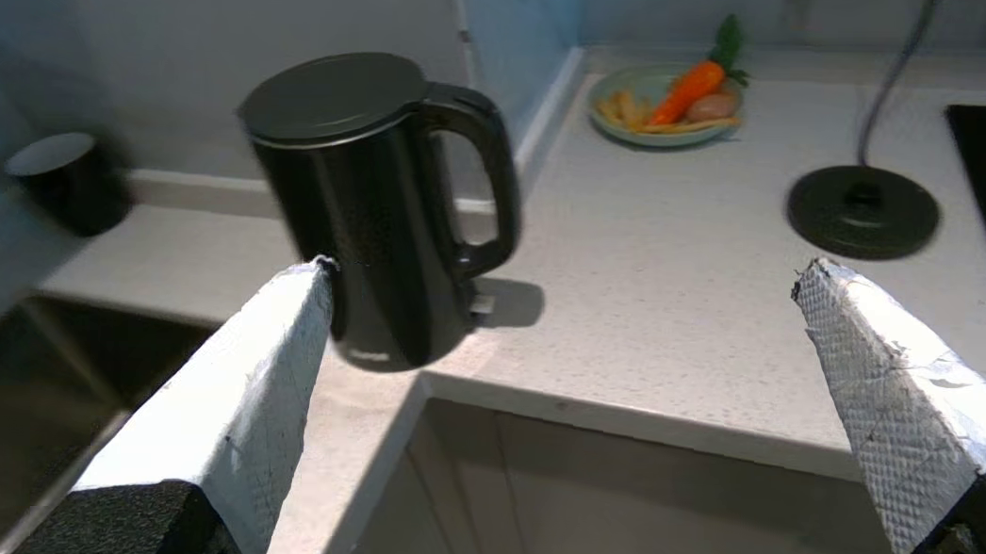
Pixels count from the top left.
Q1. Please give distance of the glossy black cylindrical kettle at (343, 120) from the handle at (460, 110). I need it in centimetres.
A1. 7.7 centimetres

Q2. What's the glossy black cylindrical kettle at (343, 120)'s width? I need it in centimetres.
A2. 17.5 centimetres

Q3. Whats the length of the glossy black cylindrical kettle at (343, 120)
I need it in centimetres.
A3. 24.9 centimetres

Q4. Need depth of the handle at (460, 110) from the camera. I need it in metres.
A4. 0.402 metres

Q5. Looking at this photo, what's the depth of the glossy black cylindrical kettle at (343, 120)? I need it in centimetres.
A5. 39.8 centimetres

